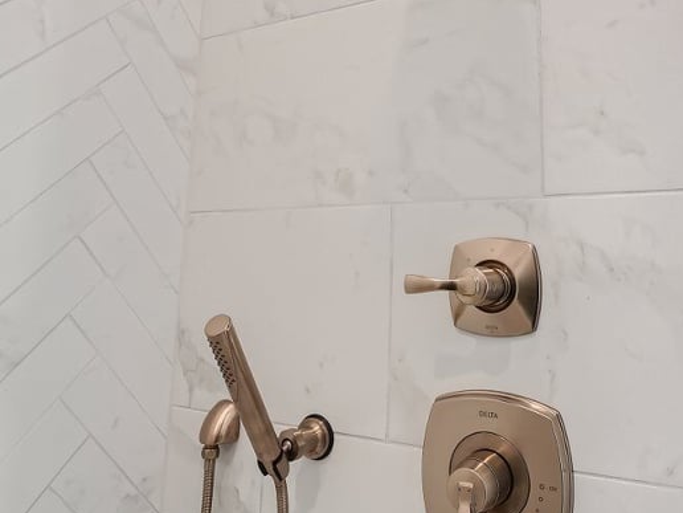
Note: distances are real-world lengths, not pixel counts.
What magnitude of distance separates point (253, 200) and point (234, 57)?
0.24 meters

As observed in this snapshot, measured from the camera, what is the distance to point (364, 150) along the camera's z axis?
959 millimetres

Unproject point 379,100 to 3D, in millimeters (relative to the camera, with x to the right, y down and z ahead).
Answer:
(54, -218, 948)

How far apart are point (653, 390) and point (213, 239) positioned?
664 millimetres

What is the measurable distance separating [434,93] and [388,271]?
240 millimetres

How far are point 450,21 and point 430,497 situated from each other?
0.58m

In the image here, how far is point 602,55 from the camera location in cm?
76

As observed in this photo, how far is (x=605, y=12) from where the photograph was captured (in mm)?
762

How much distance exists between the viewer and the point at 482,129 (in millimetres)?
857

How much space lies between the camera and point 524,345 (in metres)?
0.81

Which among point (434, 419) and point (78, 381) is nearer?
point (434, 419)

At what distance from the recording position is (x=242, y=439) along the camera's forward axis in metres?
1.04

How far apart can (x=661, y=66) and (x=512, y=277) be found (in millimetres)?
287

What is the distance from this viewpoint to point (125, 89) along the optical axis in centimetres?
105

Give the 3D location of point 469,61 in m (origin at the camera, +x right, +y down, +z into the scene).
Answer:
(0.17, -0.25, 0.87)

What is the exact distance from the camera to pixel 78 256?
1.00m

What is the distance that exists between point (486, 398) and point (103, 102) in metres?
0.66

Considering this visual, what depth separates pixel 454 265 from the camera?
85 cm

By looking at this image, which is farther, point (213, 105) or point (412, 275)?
point (213, 105)

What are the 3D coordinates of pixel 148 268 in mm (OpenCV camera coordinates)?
(-283, 10, 1097)
